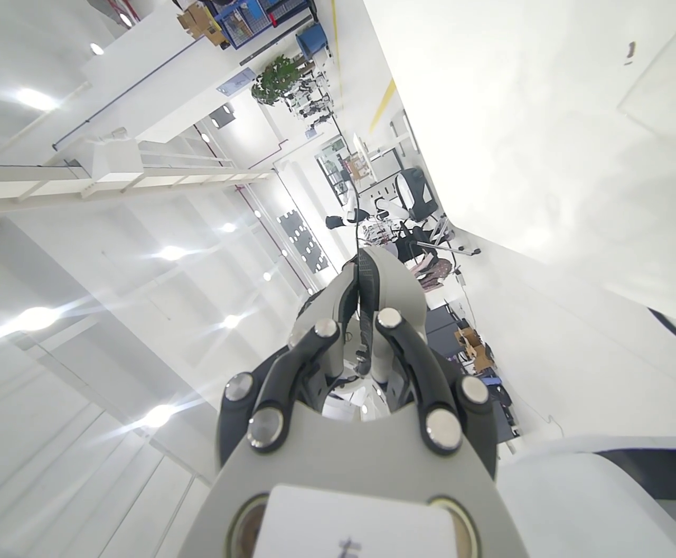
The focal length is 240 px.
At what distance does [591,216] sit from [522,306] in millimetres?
2217

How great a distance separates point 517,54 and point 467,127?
0.131 meters

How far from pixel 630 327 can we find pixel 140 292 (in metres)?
6.115

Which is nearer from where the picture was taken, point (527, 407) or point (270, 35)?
point (527, 407)

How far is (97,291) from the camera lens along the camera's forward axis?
3.952 meters

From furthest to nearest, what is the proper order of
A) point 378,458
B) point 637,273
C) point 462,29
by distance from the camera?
point 462,29 > point 637,273 > point 378,458

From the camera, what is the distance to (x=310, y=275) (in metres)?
7.679

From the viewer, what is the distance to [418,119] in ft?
1.658

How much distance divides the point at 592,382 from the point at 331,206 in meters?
6.471

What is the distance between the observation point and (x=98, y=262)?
4.114 meters

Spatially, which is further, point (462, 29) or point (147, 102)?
point (147, 102)

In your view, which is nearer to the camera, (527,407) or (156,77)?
(527,407)

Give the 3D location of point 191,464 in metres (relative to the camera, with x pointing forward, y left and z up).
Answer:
(3.994, 2.831, -3.453)

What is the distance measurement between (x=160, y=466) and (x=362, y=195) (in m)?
5.427

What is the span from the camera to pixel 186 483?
394.8cm

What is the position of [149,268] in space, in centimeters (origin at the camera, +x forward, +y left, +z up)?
(461.1, 408.9, -13.9)

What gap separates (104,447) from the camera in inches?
143.05

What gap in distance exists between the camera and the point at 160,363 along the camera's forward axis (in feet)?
13.667

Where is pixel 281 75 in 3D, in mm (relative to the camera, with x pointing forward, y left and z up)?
(4433, 1444, 3501)

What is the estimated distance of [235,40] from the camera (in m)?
3.755

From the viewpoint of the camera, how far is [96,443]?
3572 mm

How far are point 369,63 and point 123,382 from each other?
20.012 feet

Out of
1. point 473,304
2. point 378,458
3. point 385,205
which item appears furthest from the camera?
point 473,304
